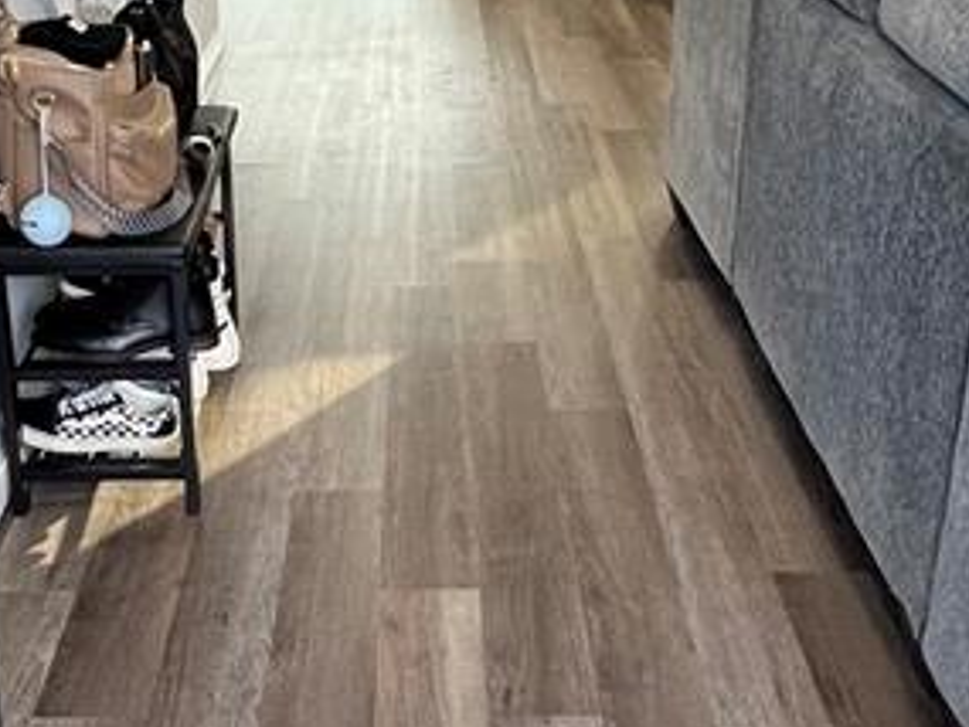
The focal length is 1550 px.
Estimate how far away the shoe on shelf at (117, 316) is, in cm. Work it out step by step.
Edges: (32, 320), (229, 320)
Real size ≈ 31.2 cm
Apparent size = 229 - 32 = 197 px
Depth = focal length · real size / apparent size = 1550 · 31.2 / 197 = 245.5 cm
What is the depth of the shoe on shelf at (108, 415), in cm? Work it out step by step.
Edges: (20, 423), (179, 419)
Real size ≈ 26.0 cm
Apparent size = √((179 - 20)² + (423 - 419)²) = 159 px
Depth = focal length · real size / apparent size = 1550 · 26.0 / 159 = 253.5 cm
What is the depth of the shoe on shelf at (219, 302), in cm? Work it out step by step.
Edges: (214, 245), (215, 378)
Real size ≈ 24.3 cm
Apparent size = √((215 - 214)² + (378 - 245)²) = 133 px
Depth = focal length · real size / apparent size = 1550 · 24.3 / 133 = 283.2 cm
